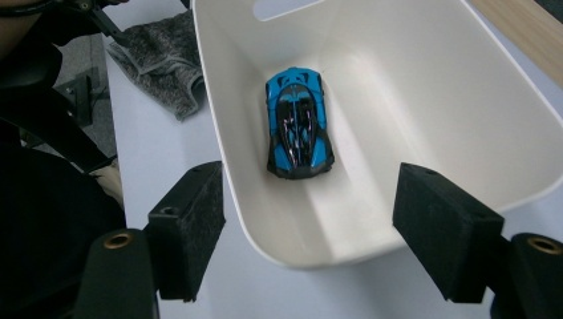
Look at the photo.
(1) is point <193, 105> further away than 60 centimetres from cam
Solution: no
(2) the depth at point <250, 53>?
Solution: about 33.5 centimetres
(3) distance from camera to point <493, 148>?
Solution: about 22.5 centimetres
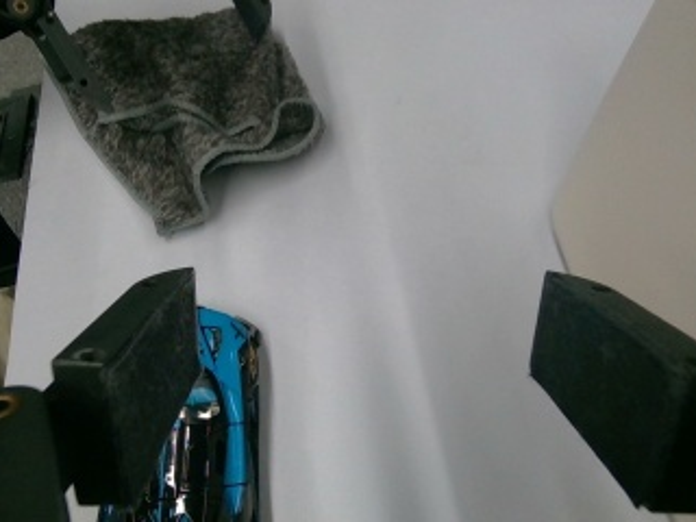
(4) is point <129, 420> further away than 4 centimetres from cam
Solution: yes
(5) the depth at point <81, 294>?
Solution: about 26.4 centimetres
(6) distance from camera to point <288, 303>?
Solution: about 25.6 centimetres
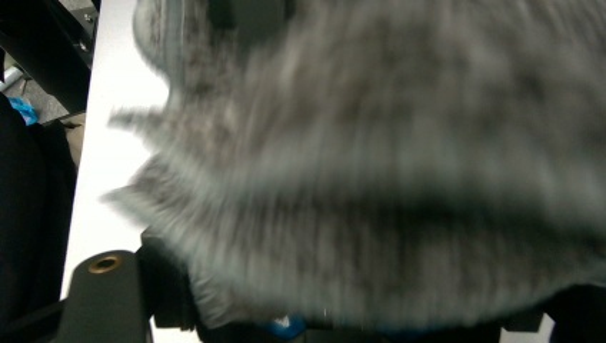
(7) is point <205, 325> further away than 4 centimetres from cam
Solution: yes
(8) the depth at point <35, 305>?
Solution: about 17.2 centimetres
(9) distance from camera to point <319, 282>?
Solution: about 5.0 centimetres
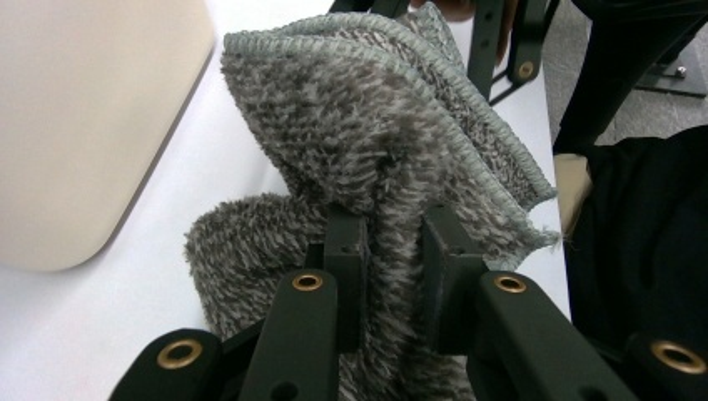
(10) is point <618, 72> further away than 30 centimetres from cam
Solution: yes
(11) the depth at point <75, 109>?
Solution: about 19.7 centimetres
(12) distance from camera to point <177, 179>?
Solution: about 27.4 centimetres
